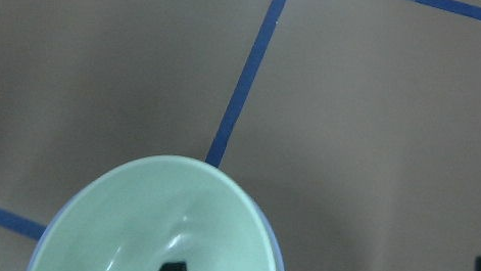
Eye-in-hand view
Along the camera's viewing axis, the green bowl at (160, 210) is 28.3 cm out.
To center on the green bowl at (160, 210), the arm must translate left.
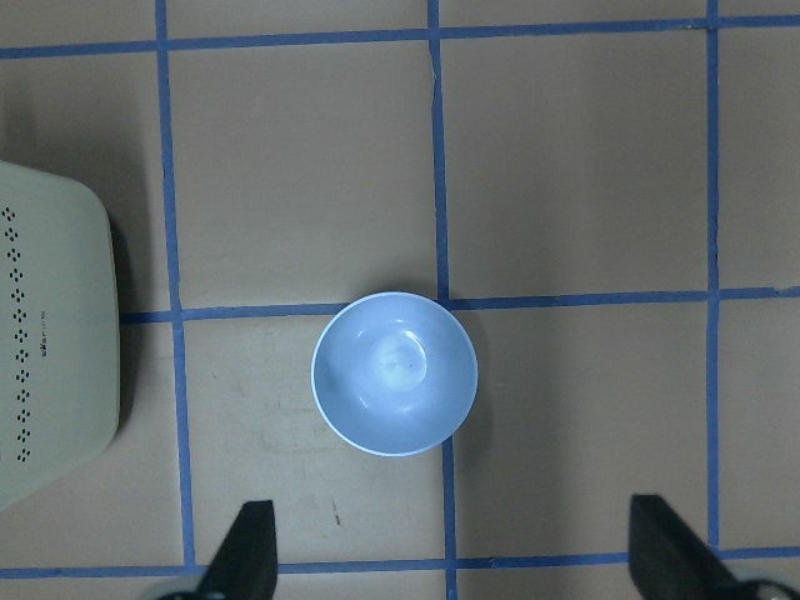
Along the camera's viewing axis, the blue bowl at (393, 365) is 52.5 cm out.
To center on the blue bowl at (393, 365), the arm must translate left.
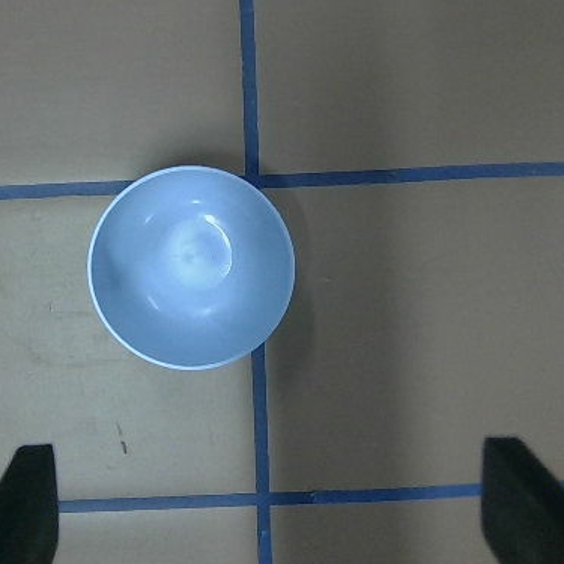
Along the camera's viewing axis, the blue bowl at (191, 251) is 50.9 cm out.
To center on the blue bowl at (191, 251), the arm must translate left.
